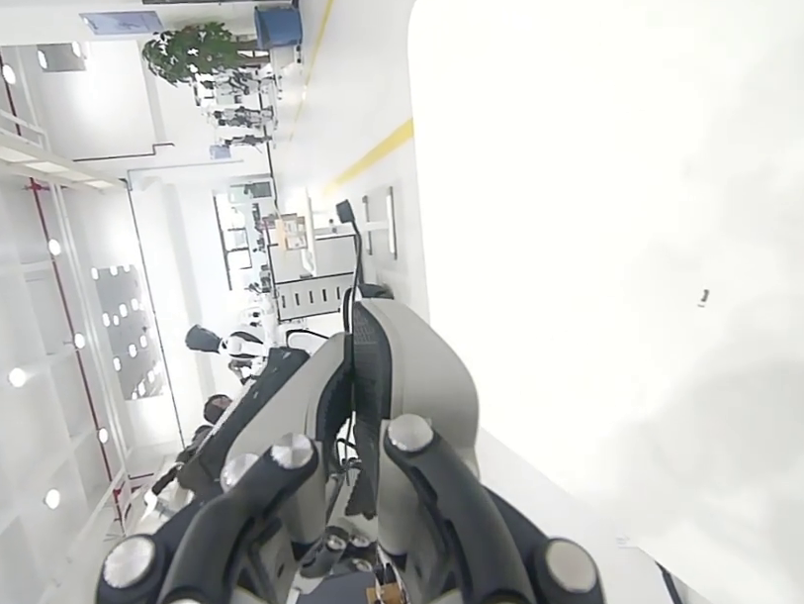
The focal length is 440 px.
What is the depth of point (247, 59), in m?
4.896
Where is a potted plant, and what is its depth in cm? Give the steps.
Pixel: (207, 49)
Edges: (147, 63), (244, 40)
Span in the image = sqrt((244 - 147)^2 + (63 - 40)^2) = 100 px
Physical span: about 108.4 cm
Depth = focal length * physical span / span in the image = 440 * 108.4 / 100 = 477.0 cm
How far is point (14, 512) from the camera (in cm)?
512.6
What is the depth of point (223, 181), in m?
6.650
